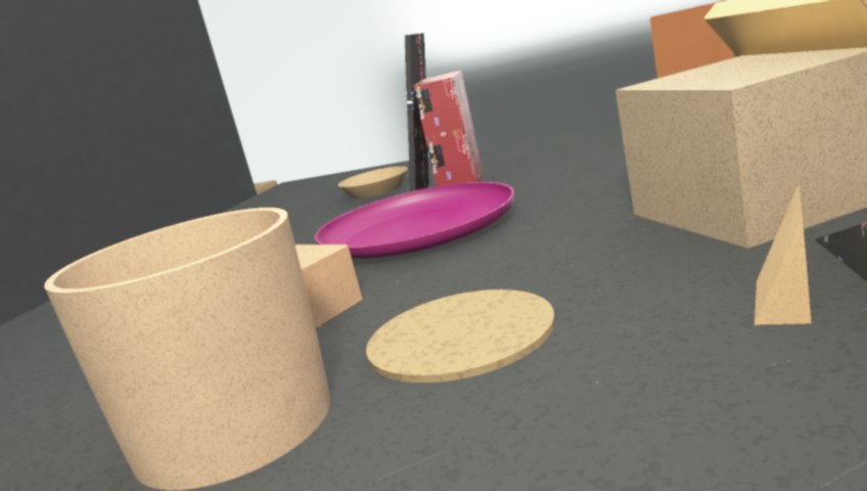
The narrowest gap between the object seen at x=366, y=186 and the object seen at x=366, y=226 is 110 mm.
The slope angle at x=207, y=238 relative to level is 89°.
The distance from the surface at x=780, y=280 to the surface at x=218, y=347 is 235 mm.
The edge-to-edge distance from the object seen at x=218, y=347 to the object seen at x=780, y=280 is 196 mm.
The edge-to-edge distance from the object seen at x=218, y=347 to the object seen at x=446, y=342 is 25 mm.
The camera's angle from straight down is 74°.
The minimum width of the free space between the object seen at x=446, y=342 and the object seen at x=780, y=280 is 92 mm.
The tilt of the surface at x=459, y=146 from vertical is 0°.
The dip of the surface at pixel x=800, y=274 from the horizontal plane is 90°.
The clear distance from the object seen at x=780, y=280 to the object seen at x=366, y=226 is 214 mm.
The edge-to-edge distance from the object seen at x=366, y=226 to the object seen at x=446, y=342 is 94 mm.
